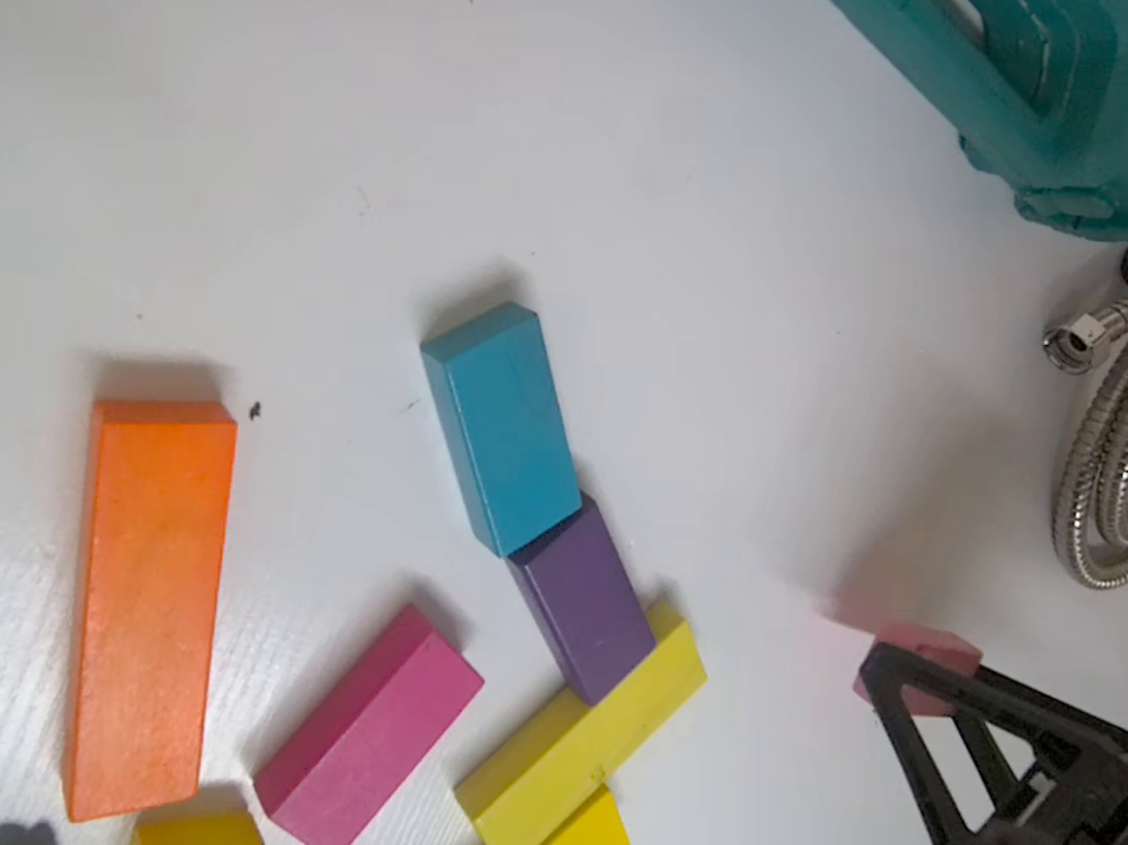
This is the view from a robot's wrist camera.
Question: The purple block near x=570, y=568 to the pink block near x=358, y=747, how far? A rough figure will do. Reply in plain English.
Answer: They're about 3 inches apart.

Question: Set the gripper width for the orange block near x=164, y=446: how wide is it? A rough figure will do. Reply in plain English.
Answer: Best guess: 1 inch.

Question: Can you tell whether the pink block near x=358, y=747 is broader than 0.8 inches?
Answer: Yes

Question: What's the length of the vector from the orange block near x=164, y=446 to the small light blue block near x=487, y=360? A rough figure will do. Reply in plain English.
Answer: About 3 inches apart.

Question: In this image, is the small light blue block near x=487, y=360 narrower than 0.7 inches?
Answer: No

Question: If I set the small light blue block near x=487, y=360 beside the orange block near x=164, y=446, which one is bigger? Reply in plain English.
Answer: It'd be the orange block.

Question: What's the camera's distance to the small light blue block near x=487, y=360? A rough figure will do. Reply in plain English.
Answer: 9 inches, roughly.

